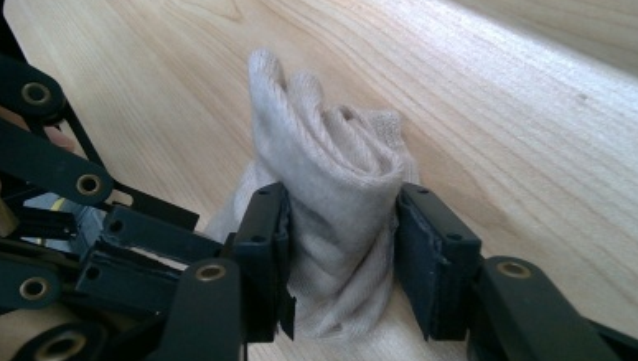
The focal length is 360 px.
What depth does the camera see the bunched cloth located at (335, 211) at? Roughly is fine.
Answer:
8 cm
Is it the case that the point at (229, 121) is closer to the camera than the wooden table located at (536, 129)?
Answer:
no
What is the depth value of the point at (548, 73)? Roughly is fine.
Answer:
10 cm
Where along the depth axis is the point at (401, 198), counting from the camera? Roughly is fine.
Answer:
9 cm
Give the depth of the point at (46, 295) relative to the camera. Roughly is fine.
Answer:
8 cm
Tell me which of the point at (33, 76) and the point at (15, 17) is more distant from the lens.
Answer:
the point at (15, 17)
Taking 7 cm as the threshold, is the point at (436, 88) beyond it from the camera?
Answer:
yes
